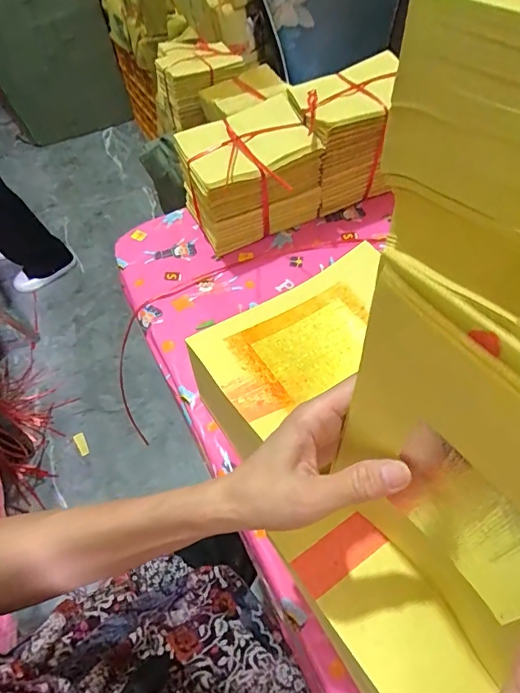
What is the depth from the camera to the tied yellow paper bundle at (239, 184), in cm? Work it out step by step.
Edges: (187, 200), (323, 147)
True size parallel to the image plane: about 20.5 cm
Size in the image = sqrt((323 - 187)^2 + (200 - 147)^2) = 146 px
Focal length: about 460 px
Distance from the camera = focal length * true size / size in the image = 460 * 20.5 / 146 = 64.6 cm
